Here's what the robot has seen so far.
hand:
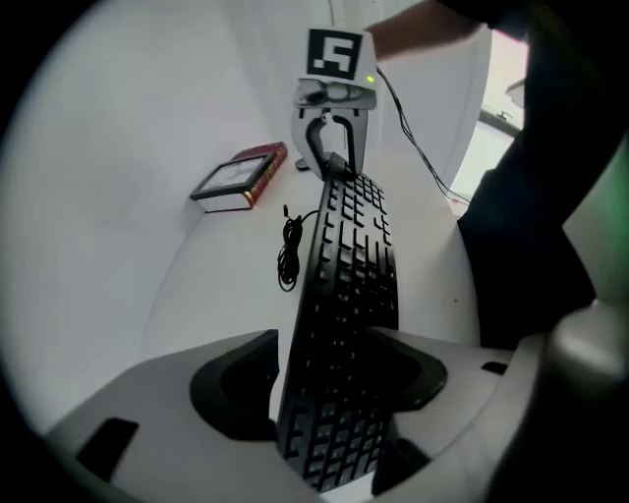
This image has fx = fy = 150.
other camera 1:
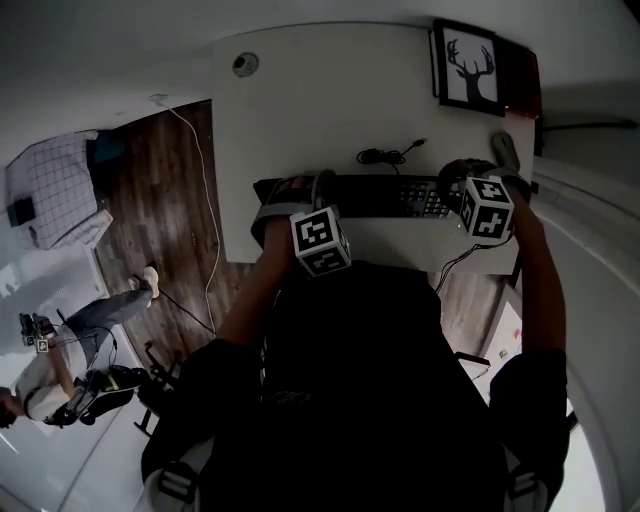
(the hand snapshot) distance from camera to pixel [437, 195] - 250 mm
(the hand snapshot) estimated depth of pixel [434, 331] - 146 mm
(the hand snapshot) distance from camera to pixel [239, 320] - 194 mm
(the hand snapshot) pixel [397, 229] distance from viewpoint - 227 mm
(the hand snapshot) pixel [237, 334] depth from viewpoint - 184 mm
